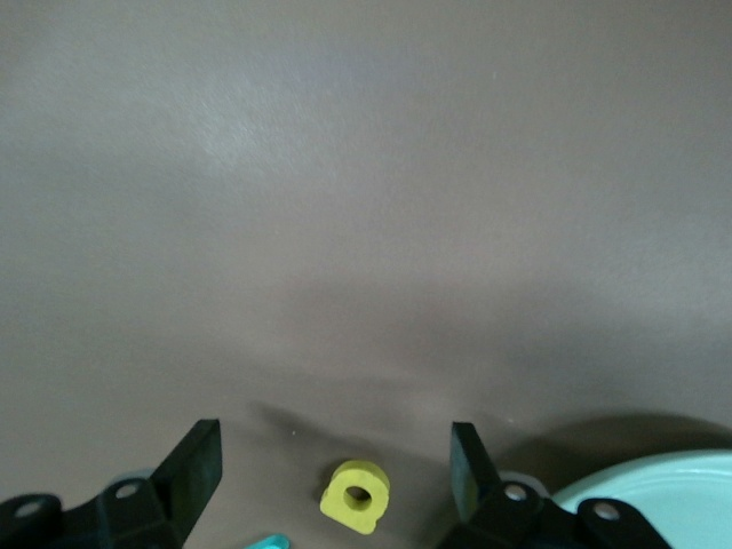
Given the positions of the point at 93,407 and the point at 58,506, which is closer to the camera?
the point at 58,506

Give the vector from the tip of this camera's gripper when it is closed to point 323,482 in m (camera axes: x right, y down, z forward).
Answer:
(-0.008, 0.025, 0.019)

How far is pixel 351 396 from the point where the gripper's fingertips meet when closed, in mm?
18

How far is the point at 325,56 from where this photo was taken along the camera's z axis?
0.17 meters

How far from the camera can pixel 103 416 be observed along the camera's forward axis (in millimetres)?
187

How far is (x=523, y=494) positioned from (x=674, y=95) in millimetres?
147

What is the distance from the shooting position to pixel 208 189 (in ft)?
0.57

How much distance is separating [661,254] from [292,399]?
152 millimetres

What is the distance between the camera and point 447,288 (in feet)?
0.56

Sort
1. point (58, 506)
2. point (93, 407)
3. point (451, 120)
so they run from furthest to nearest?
point (93, 407)
point (451, 120)
point (58, 506)

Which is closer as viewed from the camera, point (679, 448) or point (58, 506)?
point (58, 506)

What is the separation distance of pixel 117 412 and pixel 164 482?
0.09m

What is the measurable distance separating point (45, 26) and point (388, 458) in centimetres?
21.7

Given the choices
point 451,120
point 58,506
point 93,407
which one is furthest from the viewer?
point 93,407

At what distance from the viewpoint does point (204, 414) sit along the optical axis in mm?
183

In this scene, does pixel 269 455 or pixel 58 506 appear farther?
pixel 269 455

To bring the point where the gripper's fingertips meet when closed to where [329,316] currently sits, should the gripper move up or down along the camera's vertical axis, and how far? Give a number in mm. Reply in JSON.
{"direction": "up", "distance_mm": 44}

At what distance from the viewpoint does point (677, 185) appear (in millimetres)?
160

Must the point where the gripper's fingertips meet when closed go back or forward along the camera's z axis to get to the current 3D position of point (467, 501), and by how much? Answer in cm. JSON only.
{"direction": "back", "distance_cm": 3.9}

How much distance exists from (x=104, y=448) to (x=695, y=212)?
0.834 ft

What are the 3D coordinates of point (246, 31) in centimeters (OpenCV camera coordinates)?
(-4.6, -9.3, 16.6)

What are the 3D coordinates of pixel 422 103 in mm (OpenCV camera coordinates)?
(20, -64, 164)

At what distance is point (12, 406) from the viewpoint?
0.19 m

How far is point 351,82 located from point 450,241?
0.07 meters

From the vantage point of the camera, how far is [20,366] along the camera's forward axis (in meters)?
0.19

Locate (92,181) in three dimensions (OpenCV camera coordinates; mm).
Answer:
(-111, -38, 176)

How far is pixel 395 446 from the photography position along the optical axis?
0.18 m
